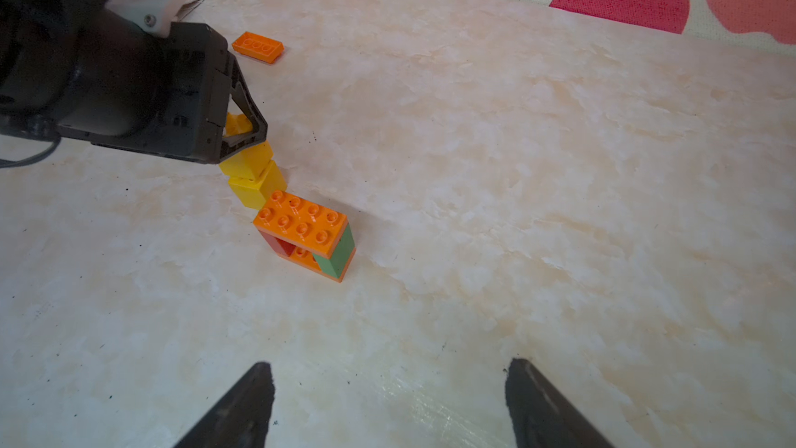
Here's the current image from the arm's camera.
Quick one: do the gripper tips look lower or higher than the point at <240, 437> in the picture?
higher
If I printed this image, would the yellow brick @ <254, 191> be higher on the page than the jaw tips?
yes
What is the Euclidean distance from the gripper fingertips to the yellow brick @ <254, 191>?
8.0 inches
